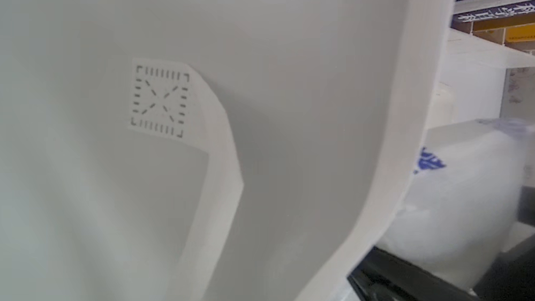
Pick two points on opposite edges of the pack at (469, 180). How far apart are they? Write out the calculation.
Actual span: about 5.5 cm
Edge pixels: (428, 272), (498, 118)
Apparent span = sqrt((498 - 428)^2 + (272 - 118)^2) = 169 px
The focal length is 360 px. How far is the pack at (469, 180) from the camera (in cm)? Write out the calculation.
Depth = focal length * actual span / apparent span = 360 * 5.5 / 169 = 11.7 cm
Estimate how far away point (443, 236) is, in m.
0.118
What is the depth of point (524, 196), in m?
0.137
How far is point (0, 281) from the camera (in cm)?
15.7
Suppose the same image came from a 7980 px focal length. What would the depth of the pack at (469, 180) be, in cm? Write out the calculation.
Depth = focal length * actual span / apparent span = 7980 * 5.5 / 169 = 259.7 cm
